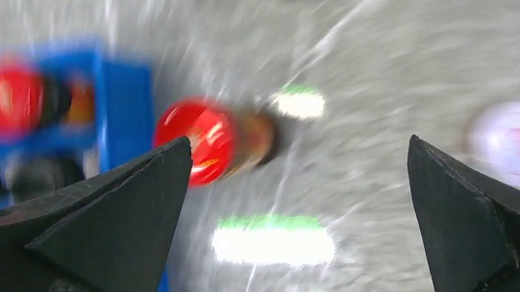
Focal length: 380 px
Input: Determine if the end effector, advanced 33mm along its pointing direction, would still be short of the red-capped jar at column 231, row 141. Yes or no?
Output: yes
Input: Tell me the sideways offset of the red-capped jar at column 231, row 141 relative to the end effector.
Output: Close to 0.053m to the left.
